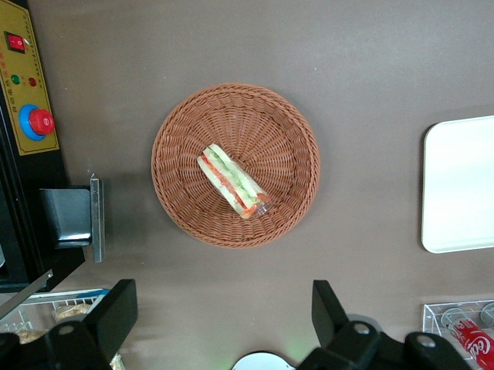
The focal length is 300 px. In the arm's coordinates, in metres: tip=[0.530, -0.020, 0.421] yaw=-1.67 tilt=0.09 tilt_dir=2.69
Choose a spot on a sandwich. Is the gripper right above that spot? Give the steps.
Sandwich: pixel (232, 182)
Spot straight below the gripper: (247, 163)
Error right in the picture ≈ -0.022 m
Error up in the picture ≈ -0.018 m
Picture right, in the arm's axes = (cos(yaw), sin(yaw)) = (cos(-1.67), sin(-1.67)) = (-0.099, -0.995)
Picture up, in the arm's axes = (-sin(yaw), cos(yaw)) = (0.995, -0.099)
Move = error right × picture right + error up × picture up = -0.022 × (-0.099, -0.995) + (-0.018) × (0.995, -0.099) = (-0.016, 0.024) m
Goal = tip + move = (0.530, -0.020) + (-0.016, 0.024) = (0.514, 0.004) m
Distance to move = √((-0.016)² + 0.024²) = 0.029 m
Lined up (within 0.02 m)? 0.029 ≥ 0.02, so no
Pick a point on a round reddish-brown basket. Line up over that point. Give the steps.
Round reddish-brown basket: pixel (177, 116)
Spot straight below the gripper: (247, 163)
Error right in the picture ≈ -0.115 m
Error up in the picture ≈ 0.088 m
Picture right, in the arm's axes = (cos(yaw), sin(yaw)) = (cos(-1.67), sin(-1.67)) = (-0.099, -0.995)
Picture up, in the arm's axes = (-sin(yaw), cos(yaw)) = (0.995, -0.099)
Move = error right × picture right + error up × picture up = -0.115 × (-0.099, -0.995) + 0.088 × (0.995, -0.099) = (0.099, 0.106) m
Goal = tip + move = (0.530, -0.020) + (0.099, 0.106) = (0.629, 0.086) m
Distance to move = √(0.099² + 0.106²) = 0.145 m
Lined up before the move (within 0.02 m)? 0.145 ≥ 0.02, so no
